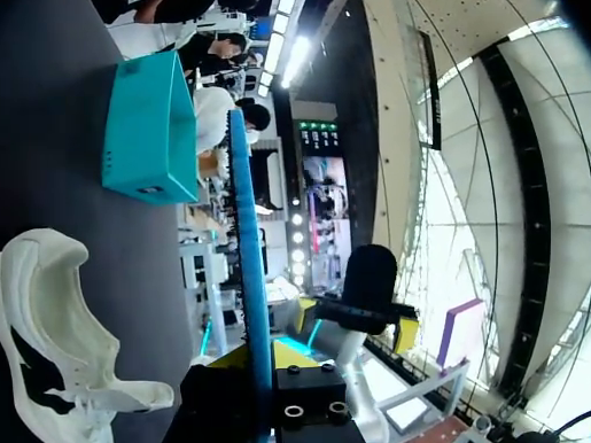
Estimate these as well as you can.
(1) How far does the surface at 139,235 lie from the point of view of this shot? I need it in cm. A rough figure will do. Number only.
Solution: 53
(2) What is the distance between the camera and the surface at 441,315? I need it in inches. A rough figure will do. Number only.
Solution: 168
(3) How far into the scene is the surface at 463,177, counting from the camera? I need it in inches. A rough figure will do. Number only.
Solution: 176
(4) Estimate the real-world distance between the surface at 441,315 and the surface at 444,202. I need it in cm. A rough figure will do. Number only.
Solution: 249
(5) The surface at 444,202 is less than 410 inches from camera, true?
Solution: yes
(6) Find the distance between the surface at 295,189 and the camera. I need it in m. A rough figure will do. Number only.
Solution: 6.83
